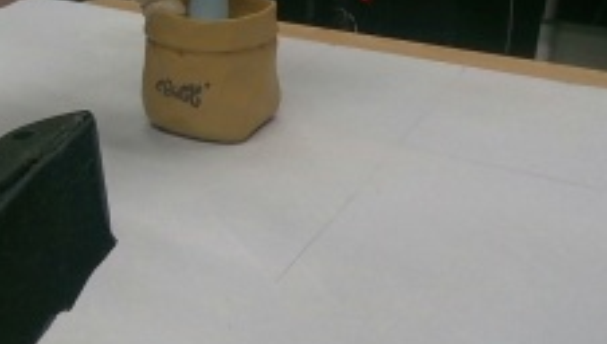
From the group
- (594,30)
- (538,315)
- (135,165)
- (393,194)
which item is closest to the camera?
(538,315)

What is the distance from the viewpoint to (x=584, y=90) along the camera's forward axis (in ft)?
1.360

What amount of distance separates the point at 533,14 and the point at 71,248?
1975mm

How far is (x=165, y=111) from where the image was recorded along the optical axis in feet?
1.166

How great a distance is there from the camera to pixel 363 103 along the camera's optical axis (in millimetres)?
402

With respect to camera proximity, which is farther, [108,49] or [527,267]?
[108,49]

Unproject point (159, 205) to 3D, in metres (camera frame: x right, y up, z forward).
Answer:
(-0.071, -0.016, 0.299)

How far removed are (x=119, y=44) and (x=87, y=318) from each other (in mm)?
344

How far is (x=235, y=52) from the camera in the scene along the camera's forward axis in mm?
328

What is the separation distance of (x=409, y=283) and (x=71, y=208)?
0.598 ft

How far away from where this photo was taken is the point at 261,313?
23.2 cm

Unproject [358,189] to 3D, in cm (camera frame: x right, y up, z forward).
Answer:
(2.9, -0.9, 30.7)

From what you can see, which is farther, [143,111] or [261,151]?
[143,111]

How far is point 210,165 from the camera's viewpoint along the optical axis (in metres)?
0.333

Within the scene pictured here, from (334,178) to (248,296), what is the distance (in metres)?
0.097

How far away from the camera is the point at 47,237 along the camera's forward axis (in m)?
0.078

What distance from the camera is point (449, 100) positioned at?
15.82 inches

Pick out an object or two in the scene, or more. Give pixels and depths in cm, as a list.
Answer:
- pot [213,71]: 33.1 cm
